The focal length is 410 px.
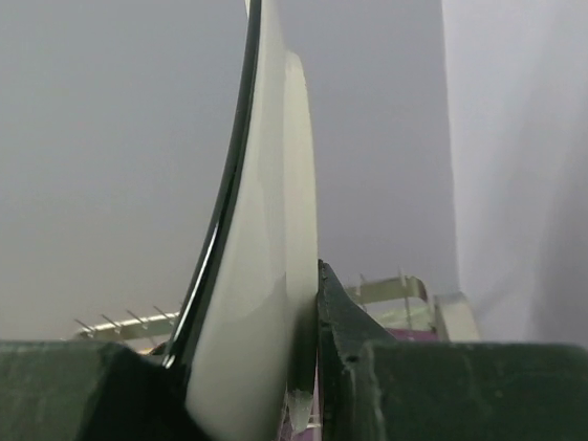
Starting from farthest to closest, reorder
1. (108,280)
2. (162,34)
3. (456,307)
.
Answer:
(108,280), (162,34), (456,307)

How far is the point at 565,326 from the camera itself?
353 mm

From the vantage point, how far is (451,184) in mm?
605

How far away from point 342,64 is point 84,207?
0.445 metres

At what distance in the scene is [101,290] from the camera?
29.98 inches

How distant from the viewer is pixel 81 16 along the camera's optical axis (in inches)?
18.56

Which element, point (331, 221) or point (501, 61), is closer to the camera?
point (501, 61)

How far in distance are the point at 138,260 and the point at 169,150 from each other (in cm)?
22.9

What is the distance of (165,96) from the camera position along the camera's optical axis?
1.732 ft

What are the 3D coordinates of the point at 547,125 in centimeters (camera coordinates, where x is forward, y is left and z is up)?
(29.4, -18.7, 7.1)

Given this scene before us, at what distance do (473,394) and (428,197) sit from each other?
0.622 metres

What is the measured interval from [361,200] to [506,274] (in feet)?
0.764

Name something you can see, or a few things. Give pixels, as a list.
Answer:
- plate (253, 274)

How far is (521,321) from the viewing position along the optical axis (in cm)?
45.8

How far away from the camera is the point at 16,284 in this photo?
2.498ft

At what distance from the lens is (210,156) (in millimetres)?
582

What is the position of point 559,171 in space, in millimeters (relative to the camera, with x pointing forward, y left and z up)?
(299, -200, 37)

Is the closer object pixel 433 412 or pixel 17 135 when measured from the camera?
pixel 433 412
